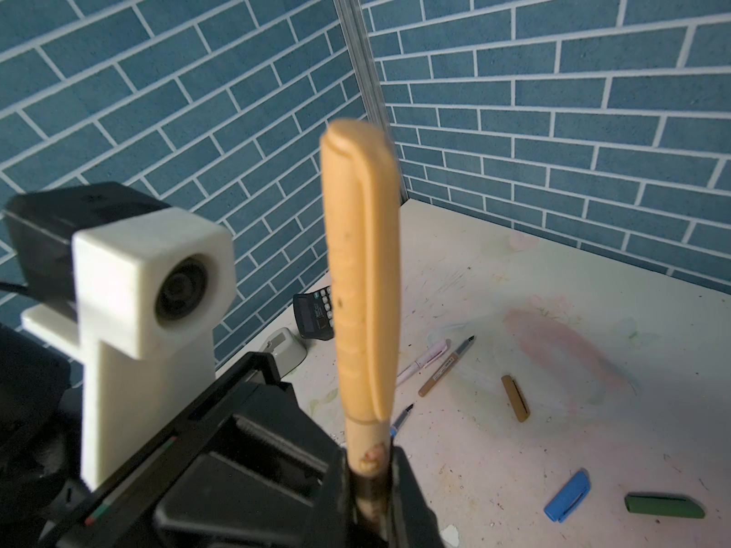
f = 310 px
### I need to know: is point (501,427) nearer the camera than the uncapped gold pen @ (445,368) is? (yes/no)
Yes

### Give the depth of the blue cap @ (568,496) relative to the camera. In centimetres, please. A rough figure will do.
About 32 centimetres

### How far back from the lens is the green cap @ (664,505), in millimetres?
About 292 millimetres

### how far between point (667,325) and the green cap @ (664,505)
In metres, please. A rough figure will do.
About 0.22 metres

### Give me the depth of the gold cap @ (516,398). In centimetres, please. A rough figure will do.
About 40 centimetres

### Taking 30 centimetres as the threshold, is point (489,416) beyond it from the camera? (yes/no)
Yes

